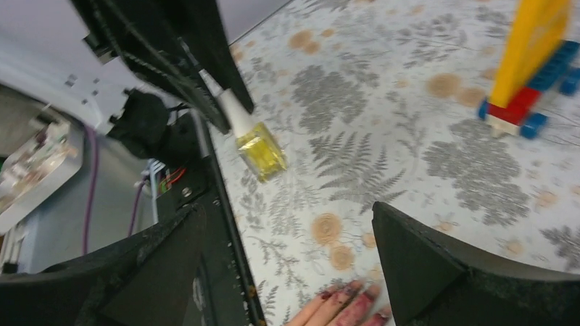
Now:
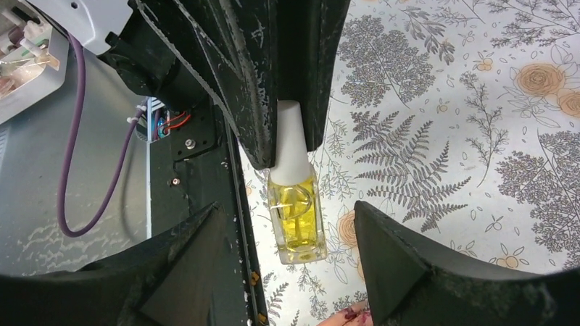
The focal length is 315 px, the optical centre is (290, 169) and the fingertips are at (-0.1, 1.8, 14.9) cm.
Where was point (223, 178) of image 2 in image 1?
[216, 213]
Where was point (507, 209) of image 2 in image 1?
[435, 186]
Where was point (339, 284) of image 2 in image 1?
[318, 276]
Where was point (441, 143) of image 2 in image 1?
[379, 147]
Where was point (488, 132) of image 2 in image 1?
[412, 132]
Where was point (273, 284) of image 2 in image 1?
[266, 289]
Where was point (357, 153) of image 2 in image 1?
[317, 170]
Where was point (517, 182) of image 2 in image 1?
[439, 164]
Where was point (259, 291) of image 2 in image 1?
[258, 301]
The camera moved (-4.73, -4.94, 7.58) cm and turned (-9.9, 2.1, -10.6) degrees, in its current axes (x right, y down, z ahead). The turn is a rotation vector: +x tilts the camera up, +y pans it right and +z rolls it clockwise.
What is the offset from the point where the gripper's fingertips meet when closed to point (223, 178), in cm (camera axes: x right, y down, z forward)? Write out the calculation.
Same point in image 1: (216, 213)
Lens distortion: small
Corrected for the turn = (216, 213) rotated by (9.9, -2.1, 10.6) degrees = (202, 143)
Disparity in y = 143 - 178 = -35 px
Pixels from centre = 143 - 169 = -26 px
Depth = (focal length * move down - pixels from centre * move ahead) / disparity = (315 * (-4.94) - (-26) * 7.58) / (-35) = (-1556.1 - (-197.08)) / (-35) = -1359.02 / (-35) = 38.8 cm
Right of the camera = (x - centre x) * depth / focal length = (223 - 290) * 38.8 / 315 = -8.3 cm
Down from the camera = (y - centre y) * depth / focal length = (178 - 169) * 38.8 / 315 = 1.1 cm
Offset = (right, down, depth) - fingertips = (-8.3, 1.1, 38.8) - (-0.1, 1.8, 14.9) = (-8.2, -0.7, 23.9) cm
Between the fingers? no
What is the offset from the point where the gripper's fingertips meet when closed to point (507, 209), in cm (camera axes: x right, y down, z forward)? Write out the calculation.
Same point in image 1: (435, 186)
Lens distortion: small
Corrected for the turn = (435, 186) rotated by (9.9, -2.1, 10.6) degrees = (421, 157)
Disparity in x = 421 - 507 = -86 px
Pixels from centre = 421 - 290 = 131 px
Depth = (focal length * move right - pixels from centre * move ahead) / disparity = (315 * (-4.73) - 131 * 7.58) / (-86) = (-1489.95 - 992.98) / (-86) = -2482.93 / (-86) = 28.9 cm
Right of the camera: about 20.3 cm
Down from the camera: about 3.7 cm
Offset = (right, down, depth) - fingertips = (20.3, 3.7, 28.9) - (-0.1, 1.8, 14.9) = (20.4, 1.9, 14.0) cm
Between the fingers? no
